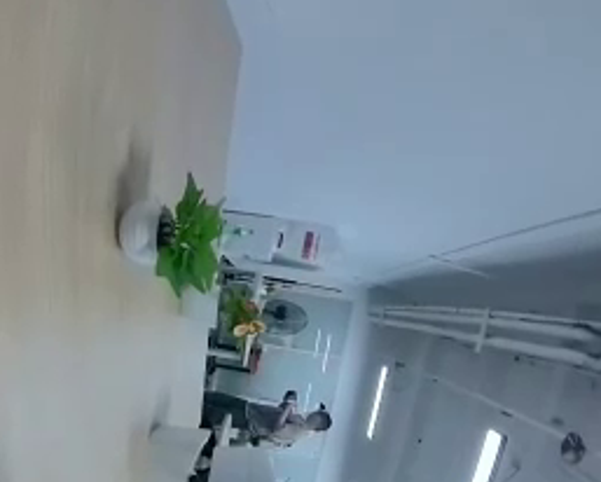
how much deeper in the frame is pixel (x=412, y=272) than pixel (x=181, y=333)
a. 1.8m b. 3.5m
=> b.
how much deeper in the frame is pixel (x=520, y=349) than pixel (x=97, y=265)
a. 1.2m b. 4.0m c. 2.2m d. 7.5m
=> c.
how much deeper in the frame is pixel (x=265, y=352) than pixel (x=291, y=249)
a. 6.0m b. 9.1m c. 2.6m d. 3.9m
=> c.
